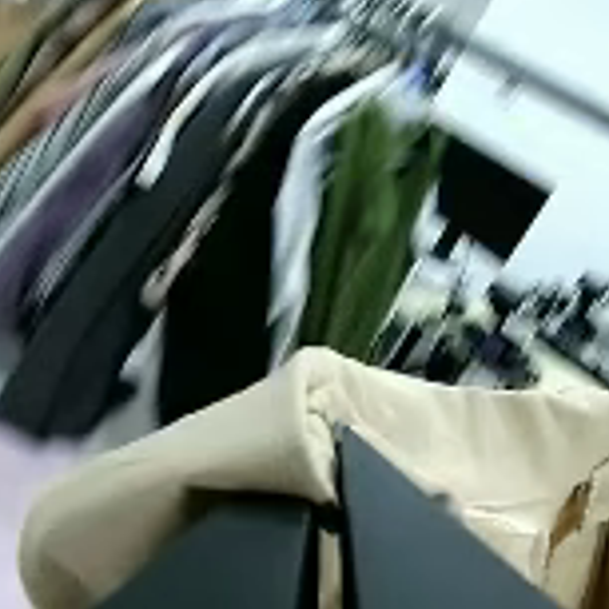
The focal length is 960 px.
Which one's nearer, the surface at column 109, row 13 or the surface at column 149, row 300? Going with the surface at column 149, row 300.
Depth to the surface at column 81, row 288, please. It's 1082 mm away.
Camera distance of the surface at column 177, row 9? Approximately 1187 mm.
What is the distance between the camera and the surface at column 212, row 33? Approximately 1144 mm.
Quick one: depth of the surface at column 264, row 169? About 1054 mm from the camera.
Range to the surface at column 256, row 304? The surface at column 256, row 304 sits about 1079 mm away.
